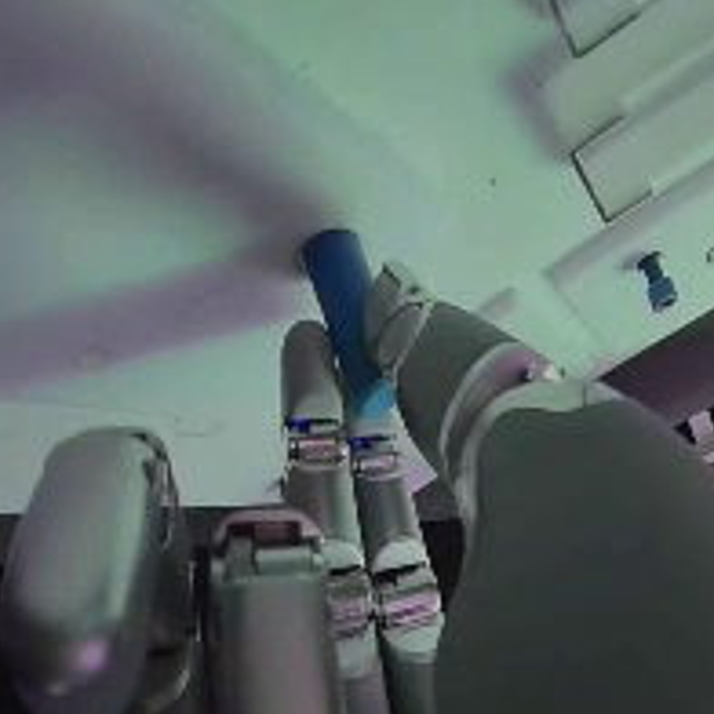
distance camera the small blue peg located at [347, 296]
I need it in cm. -> 12.8
Depth to the spot at pixel [588, 260], please. I need it in cm. -> 19.1
So how far away from us is the spot at pixel [453, 92] in this picture in cm? -> 12.2
